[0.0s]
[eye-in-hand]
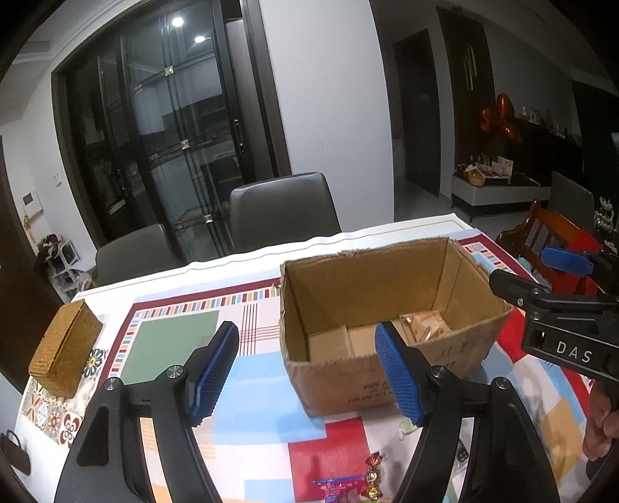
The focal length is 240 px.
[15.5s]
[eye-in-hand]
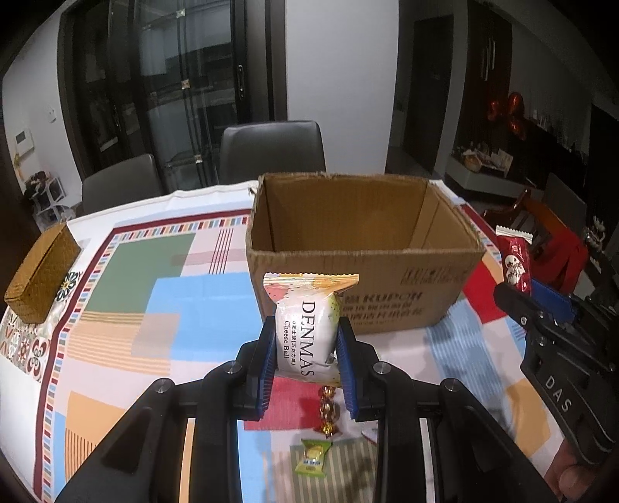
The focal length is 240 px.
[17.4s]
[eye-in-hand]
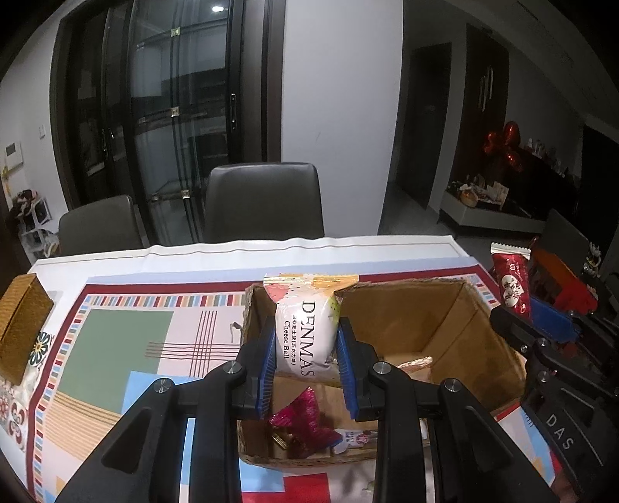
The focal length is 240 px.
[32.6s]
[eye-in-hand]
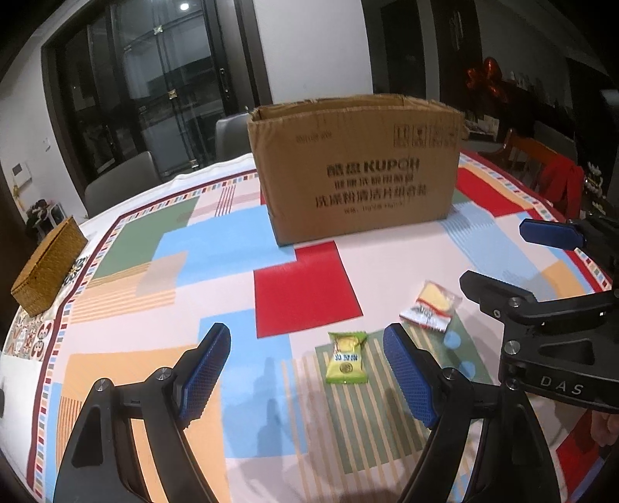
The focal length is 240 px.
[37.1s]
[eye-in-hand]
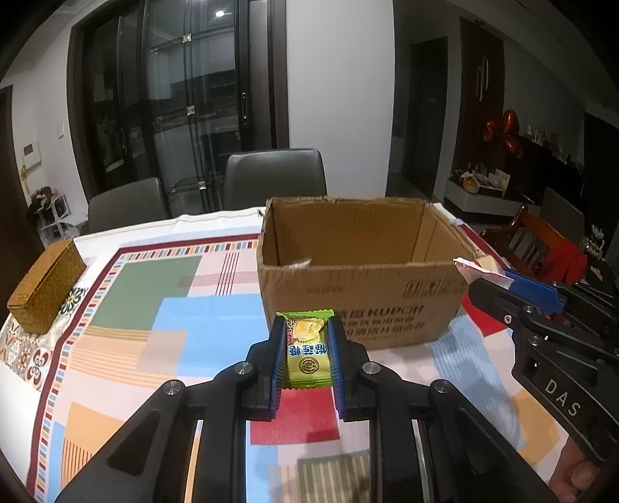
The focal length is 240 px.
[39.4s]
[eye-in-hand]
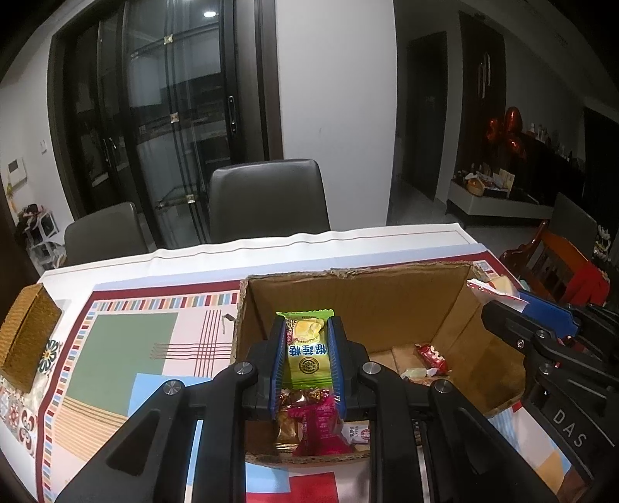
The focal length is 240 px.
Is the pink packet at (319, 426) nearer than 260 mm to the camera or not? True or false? True.
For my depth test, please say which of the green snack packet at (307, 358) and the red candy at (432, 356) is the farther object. The red candy is the more distant one.
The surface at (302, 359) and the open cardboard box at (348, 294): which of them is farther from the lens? The open cardboard box at (348, 294), by depth.
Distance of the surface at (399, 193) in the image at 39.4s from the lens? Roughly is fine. Roughly 2701 mm.
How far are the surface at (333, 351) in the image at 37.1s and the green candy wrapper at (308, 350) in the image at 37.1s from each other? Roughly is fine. Roughly 21 mm.
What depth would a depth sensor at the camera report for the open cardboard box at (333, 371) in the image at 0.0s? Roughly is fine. Roughly 183 mm from the viewpoint.
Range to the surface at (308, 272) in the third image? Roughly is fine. Depth: 469 mm.
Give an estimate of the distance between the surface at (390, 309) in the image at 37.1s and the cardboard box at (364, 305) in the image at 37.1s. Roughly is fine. My estimate is 33 mm.
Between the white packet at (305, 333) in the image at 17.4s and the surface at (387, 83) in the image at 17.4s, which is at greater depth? Looks like the surface at (387, 83) in the image at 17.4s.
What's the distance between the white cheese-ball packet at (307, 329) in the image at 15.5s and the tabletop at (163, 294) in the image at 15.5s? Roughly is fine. That's roughly 339 mm.
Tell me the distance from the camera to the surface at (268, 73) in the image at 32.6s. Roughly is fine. The camera is 977 mm from the surface at (268, 73) in the image at 32.6s.
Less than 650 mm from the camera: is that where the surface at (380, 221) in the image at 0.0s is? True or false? False.
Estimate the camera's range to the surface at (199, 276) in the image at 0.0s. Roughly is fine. The camera is 586 mm from the surface at (199, 276) in the image at 0.0s.
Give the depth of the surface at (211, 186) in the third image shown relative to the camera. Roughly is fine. Around 715 mm.
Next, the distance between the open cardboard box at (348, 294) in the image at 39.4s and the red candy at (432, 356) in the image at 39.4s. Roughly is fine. Looks like 149 mm.
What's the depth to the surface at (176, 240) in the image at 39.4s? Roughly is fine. Maybe 1488 mm.
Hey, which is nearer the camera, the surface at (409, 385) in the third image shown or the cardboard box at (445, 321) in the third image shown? The surface at (409, 385) in the third image shown is in front.
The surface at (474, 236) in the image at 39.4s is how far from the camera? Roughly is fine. The depth is 1885 mm.
